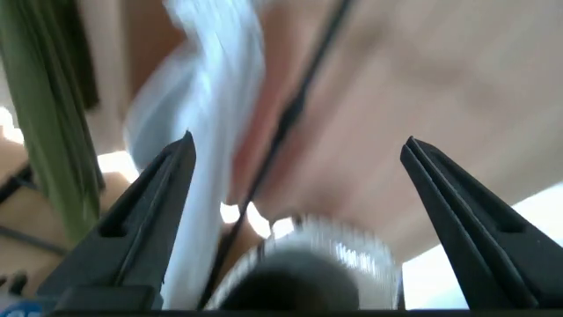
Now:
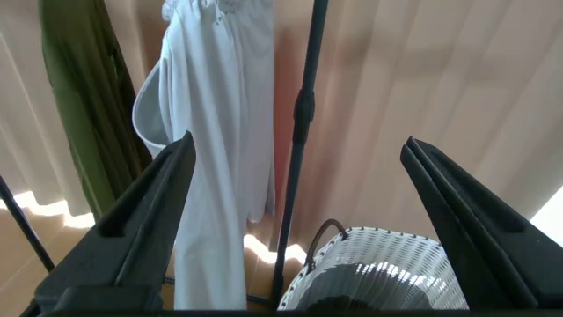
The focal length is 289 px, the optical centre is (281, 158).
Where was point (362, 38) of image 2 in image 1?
[377, 31]
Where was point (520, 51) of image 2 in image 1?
[523, 92]
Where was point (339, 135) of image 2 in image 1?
[322, 120]
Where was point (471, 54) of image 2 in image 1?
[477, 80]
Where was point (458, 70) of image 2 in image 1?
[459, 92]
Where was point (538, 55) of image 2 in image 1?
[537, 100]
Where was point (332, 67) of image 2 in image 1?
[335, 51]
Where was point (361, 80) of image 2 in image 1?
[360, 74]
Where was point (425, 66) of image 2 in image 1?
[429, 79]
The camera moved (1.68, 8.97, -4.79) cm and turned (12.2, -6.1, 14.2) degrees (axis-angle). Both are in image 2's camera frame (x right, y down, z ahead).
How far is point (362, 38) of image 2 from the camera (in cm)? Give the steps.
Same point in image 1: (377, 31)
Lens distortion: small
With the camera's turn undone = (377, 31) rotated by (-12.2, 6.1, -14.2) degrees = (378, 74)
Disparity in y = 74 − 38 = 36 px
Pixels from centre = 74 − 158 = -84 px
Depth = (focal length × move down − pixels from centre × move ahead) / disparity = (289 × 8.97 − (-84) × (-4.79)) / 36 = (2592.33 − 402.36) / 36 = 2189.97 / 36 = 60.8 cm
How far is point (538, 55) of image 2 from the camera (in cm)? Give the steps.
Same point in image 1: (537, 100)
Lens distortion: small
With the camera's turn undone = (537, 100) rotated by (-12.2, 6.1, -14.2) degrees = (567, 91)
Disparity in y = 91 − 55 = 36 px
Pixels from centre = 91 − 158 = -67 px
Depth = (focal length × move down − pixels from centre × move ahead) / disparity = (289 × 8.97 − (-67) × (-4.79)) / 36 = (2592.33 − 320.93) / 36 = 2271.4 / 36 = 63.1 cm
